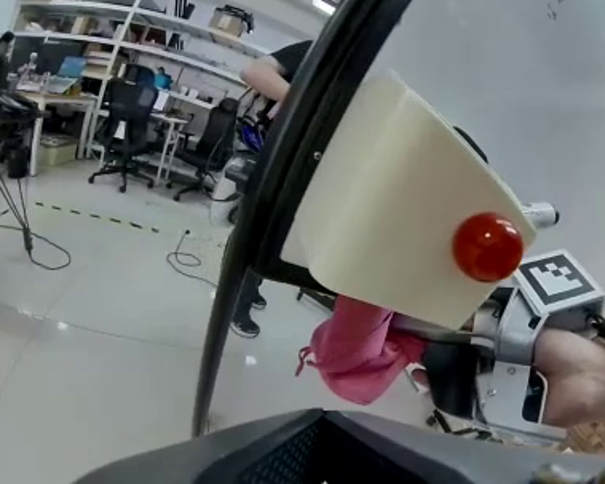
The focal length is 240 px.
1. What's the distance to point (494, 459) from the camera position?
0.04m
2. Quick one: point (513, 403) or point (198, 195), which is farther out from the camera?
point (198, 195)
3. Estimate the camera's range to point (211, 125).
2.54m
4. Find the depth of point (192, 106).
2.70m
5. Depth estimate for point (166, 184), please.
2.38m
